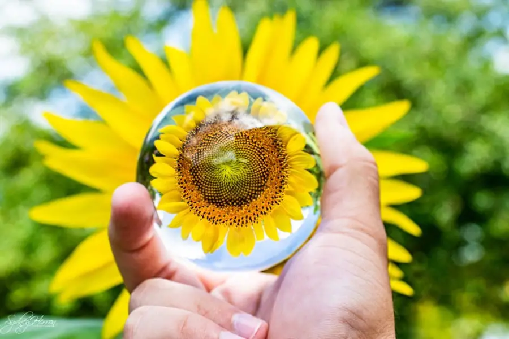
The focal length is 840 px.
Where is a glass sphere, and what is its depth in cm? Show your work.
Location: (233, 176)
Edges: (206, 85), (259, 269)
Size in pixels = sqrt((259 - 206)^2 + (269 - 85)^2) = 191 px
Real size ≈ 8.0 cm
Distance from the camera = focal length * real size / size in pixels = 840 * 8.0 / 191 = 35.2 cm
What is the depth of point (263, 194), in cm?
34.9
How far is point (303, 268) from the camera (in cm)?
36.8
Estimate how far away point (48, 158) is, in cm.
41.8
